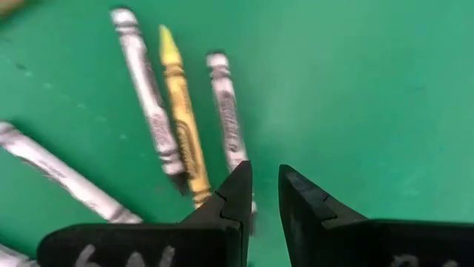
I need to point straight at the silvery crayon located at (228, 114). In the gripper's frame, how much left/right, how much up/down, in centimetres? You'd move 1.6 cm left and 2.3 cm up.
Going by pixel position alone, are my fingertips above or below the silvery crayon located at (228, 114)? The fingertips appear below the silvery crayon located at (228, 114) in the shot.
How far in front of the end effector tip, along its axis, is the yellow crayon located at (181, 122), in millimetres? The yellow crayon located at (181, 122): 16 mm.
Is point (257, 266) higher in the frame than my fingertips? No.
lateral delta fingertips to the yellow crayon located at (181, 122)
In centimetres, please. 3.8 cm left or so.
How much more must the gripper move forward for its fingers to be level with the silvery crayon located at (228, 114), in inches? Looks like 0.8 in.
